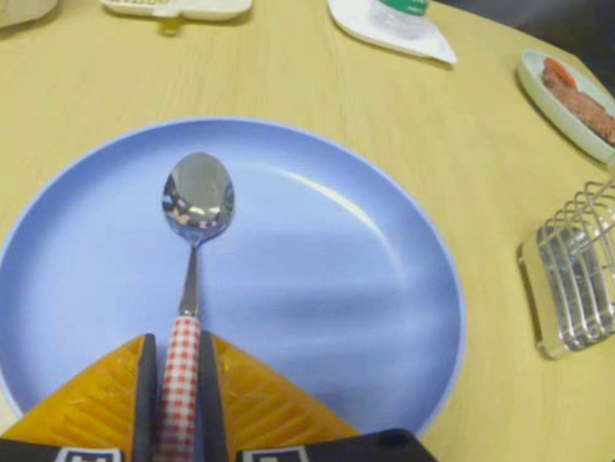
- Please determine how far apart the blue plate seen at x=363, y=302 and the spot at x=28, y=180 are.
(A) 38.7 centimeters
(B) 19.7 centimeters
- (B)
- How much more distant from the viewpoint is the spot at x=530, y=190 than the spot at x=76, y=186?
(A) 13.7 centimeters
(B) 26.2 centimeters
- (A)
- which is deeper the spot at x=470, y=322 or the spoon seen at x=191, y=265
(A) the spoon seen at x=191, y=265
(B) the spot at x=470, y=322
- (B)
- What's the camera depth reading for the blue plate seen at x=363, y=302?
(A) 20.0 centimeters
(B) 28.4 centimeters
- (A)
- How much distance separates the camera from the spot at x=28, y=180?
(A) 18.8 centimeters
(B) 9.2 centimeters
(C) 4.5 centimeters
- (A)
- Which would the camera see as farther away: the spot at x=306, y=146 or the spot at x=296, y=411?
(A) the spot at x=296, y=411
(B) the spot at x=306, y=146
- (B)
